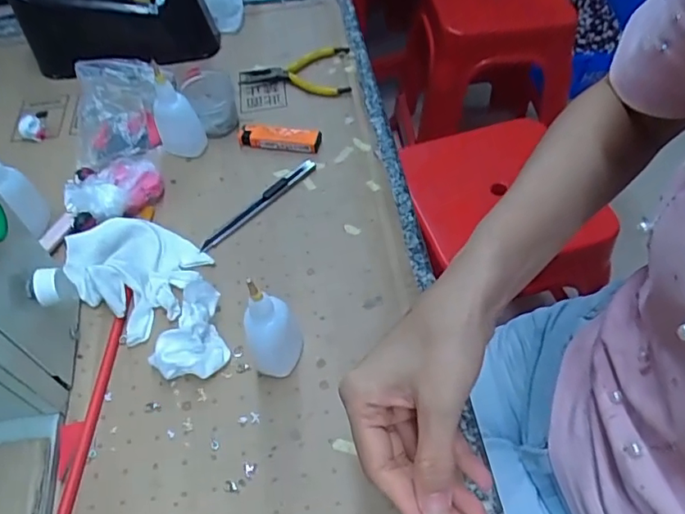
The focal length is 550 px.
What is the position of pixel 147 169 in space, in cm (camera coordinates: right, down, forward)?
(-18.0, -8.1, 50.8)

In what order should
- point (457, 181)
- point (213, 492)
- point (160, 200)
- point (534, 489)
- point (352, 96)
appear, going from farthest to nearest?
point (457, 181) > point (352, 96) > point (160, 200) > point (534, 489) > point (213, 492)

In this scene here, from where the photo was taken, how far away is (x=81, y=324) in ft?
1.464

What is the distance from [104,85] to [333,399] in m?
0.437

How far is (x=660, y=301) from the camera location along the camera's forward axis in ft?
0.913

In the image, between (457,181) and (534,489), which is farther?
(457,181)

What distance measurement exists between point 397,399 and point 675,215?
6.35 inches

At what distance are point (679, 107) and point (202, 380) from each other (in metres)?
0.350

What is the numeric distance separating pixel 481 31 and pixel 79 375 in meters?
1.031

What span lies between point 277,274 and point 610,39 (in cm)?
192.8

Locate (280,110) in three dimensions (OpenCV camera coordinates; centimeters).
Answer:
(-6.6, -15.7, 58.7)

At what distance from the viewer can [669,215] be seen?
26.6cm

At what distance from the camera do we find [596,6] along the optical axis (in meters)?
2.069

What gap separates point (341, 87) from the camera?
0.593 metres

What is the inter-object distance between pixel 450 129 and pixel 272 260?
0.983 m

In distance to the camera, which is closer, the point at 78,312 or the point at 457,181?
the point at 78,312

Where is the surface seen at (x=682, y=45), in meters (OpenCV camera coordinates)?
(0.170, -0.106, 0.274)

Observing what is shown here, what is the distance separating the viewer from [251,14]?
72.2 cm

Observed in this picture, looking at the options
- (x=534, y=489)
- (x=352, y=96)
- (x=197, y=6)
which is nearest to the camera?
(x=534, y=489)

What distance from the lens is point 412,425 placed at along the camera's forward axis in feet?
1.018

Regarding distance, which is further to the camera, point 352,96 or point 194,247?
point 352,96

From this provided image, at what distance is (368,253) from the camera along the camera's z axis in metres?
0.469

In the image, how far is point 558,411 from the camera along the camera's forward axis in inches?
16.67
